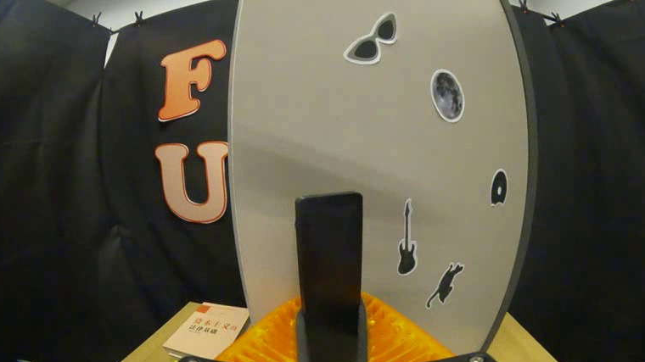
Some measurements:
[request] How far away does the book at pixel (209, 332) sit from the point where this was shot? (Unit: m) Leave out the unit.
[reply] 0.544
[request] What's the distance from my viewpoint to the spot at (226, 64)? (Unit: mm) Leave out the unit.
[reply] 789
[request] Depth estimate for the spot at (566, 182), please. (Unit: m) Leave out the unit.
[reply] 0.750
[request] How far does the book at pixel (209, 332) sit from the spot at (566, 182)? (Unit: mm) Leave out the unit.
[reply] 1286
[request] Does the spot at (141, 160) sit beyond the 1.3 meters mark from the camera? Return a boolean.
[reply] false
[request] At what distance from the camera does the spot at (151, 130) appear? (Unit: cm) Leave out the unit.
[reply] 82.7
